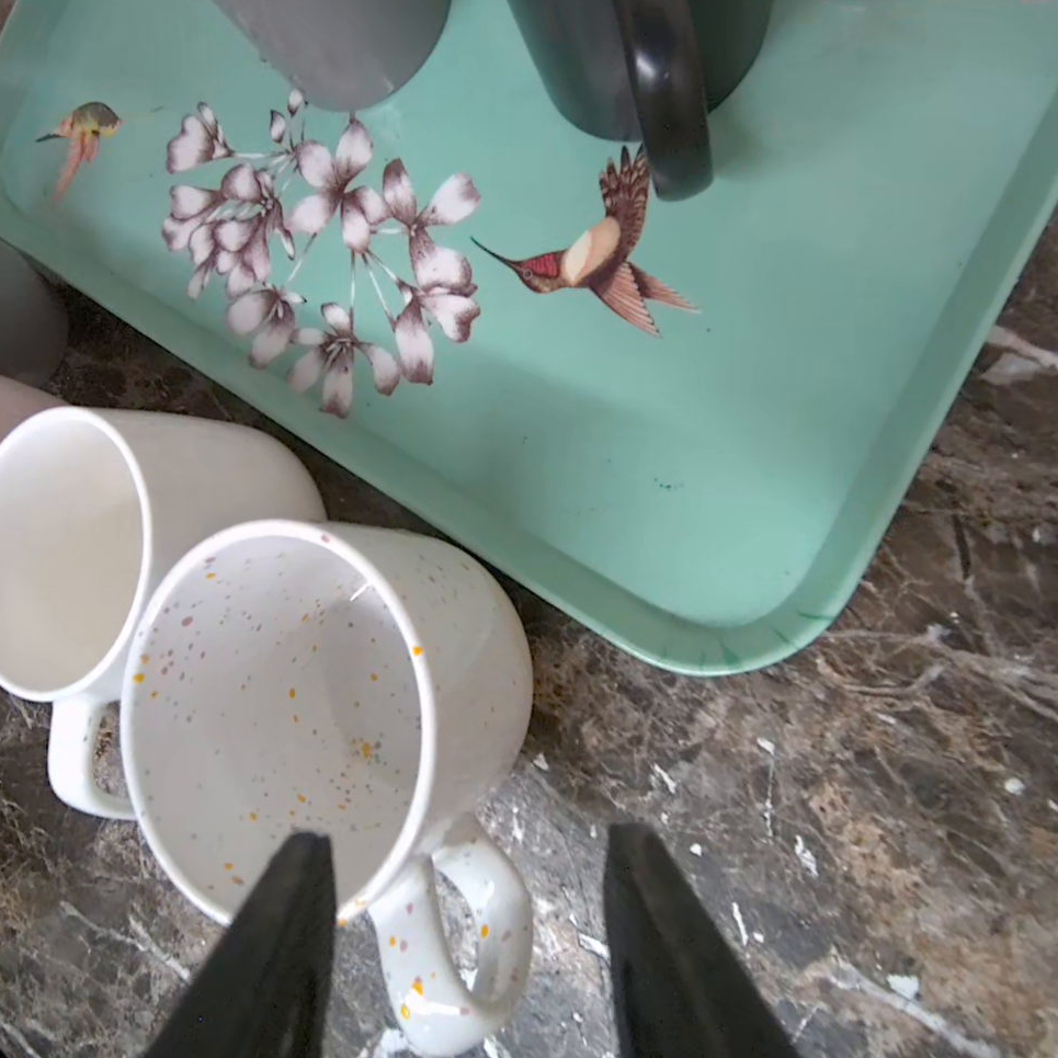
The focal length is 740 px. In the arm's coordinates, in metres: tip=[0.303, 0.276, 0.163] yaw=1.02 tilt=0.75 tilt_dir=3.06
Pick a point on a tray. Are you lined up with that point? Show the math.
Tray: pixel (730, 478)
Where the gripper would land, going straight down: (651, 706)
Offset right in the picture ≈ 0.028 m
Offset up in the picture ≈ 0.065 m
Picture right, in the arm's axes = (cos(yaw), sin(yaw)) = (cos(1.02), sin(1.02)) = (0.523, 0.852)
Picture up, in the arm's axes = (-sin(yaw), cos(yaw)) = (-0.852, 0.523)
Move = offset right * picture right + offset up * picture up = 0.028 * (0.523, 0.852) + 0.065 * (-0.852, 0.523) = (-0.041, 0.058) m
New position = tip + move = (0.303, 0.276) + (-0.041, 0.058) = (0.262, 0.334) m
Distance to move = sqrt((-0.041)^2 + 0.058^2) = 0.071 m
Lined up (within 0.02 m)? 0.071 >= 0.02, so no
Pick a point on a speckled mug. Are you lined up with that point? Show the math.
Speckled mug: pixel (297, 708)
Where the gripper would land, going straight down: (651, 706)
Offset right in the picture ≈ -0.115 m
Offset up in the picture ≈ -0.002 m
Picture right, in the arm's axes = (cos(yaw), sin(yaw)) = (cos(1.02), sin(1.02)) = (0.523, 0.852)
Picture up, in the arm's axes = (-sin(yaw), cos(yaw)) = (-0.852, 0.523)
Move = offset right * picture right + offset up * picture up = -0.115 * (0.523, 0.852) + (-0.002) * (-0.852, 0.523) = (-0.058, -0.099) m
New position = tip + move = (0.303, 0.276) + (-0.058, -0.099) = (0.245, 0.177) m
Distance to move = sqrt((-0.058)^2 + (-0.099)^2) = 0.115 m
Lined up (within 0.02 m)? 0.115 >= 0.02, so no
